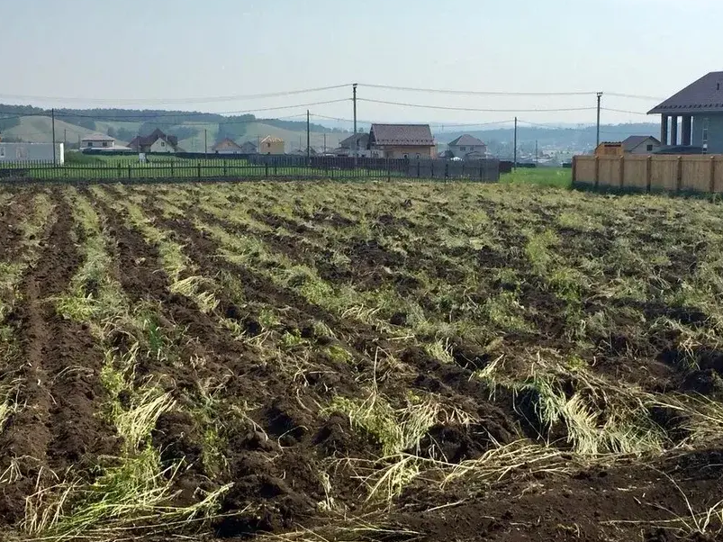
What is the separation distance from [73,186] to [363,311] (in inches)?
1222

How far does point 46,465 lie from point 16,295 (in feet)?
21.4

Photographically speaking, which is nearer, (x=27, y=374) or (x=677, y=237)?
(x=27, y=374)

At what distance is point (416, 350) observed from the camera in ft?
31.0

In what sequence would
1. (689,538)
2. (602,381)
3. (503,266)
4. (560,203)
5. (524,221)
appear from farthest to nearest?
(560,203) → (524,221) → (503,266) → (602,381) → (689,538)

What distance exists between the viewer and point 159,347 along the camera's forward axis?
9347mm

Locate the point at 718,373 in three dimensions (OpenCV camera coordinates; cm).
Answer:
(330, 94, 854)

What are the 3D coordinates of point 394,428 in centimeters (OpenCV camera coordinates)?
(26, 121, 714)

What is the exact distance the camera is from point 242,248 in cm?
1709

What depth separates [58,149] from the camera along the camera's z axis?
6752 centimetres

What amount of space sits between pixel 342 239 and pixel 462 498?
1300 cm

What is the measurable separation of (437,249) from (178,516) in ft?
38.2

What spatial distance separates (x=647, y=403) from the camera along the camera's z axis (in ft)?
25.4

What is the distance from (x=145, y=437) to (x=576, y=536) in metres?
3.38

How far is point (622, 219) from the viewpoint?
22809 millimetres

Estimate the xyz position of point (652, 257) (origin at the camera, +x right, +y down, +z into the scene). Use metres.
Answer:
(4.84, -0.22, 15.38)

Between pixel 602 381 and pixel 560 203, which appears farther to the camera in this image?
pixel 560 203

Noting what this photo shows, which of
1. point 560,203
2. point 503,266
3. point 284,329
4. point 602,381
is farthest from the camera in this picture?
point 560,203

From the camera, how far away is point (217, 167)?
168 feet

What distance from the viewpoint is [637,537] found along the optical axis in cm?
529

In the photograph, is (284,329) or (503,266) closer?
(284,329)

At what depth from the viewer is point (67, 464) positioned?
6.45 m

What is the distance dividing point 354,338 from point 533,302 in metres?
2.97
